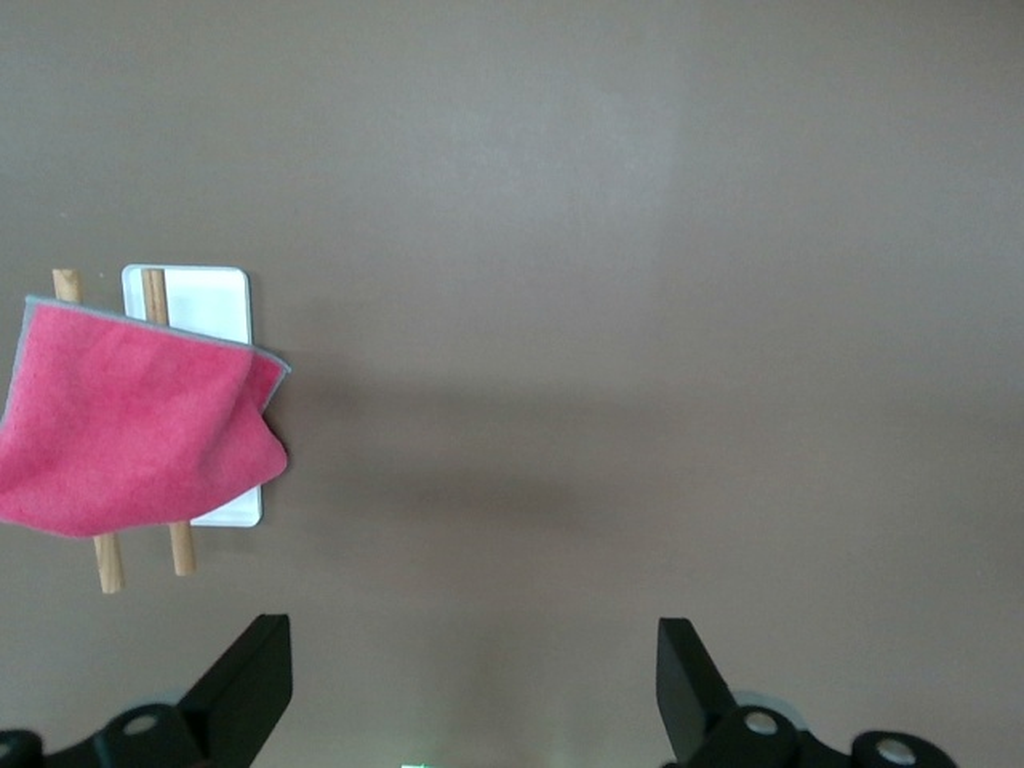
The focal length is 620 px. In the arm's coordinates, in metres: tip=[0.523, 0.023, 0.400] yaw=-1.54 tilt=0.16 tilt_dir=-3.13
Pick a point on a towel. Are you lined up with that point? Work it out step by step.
Towel: pixel (133, 424)
Where the gripper would land: (506, 350)
Error right in the image ≈ -0.268 m
Error up in the image ≈ -0.027 m
Image right, in the arm's axes = (cos(yaw), sin(yaw)) = (cos(-1.54), sin(-1.54)) = (0.031, -1.000)
Image up, in the arm's axes = (-sin(yaw), cos(yaw)) = (1.000, 0.031)
Move = error right × image right + error up × image up = -0.268 × (0.031, -1.000) + (-0.027) × (1.000, 0.031) = (-0.035, 0.267) m
Goal = tip + move = (0.523, 0.023) + (-0.035, 0.267) = (0.488, 0.290) m
Length of the move = √((-0.035)² + 0.267²) = 0.269 m
Lined up (within 0.02 m)? 0.269 ≥ 0.02, so no
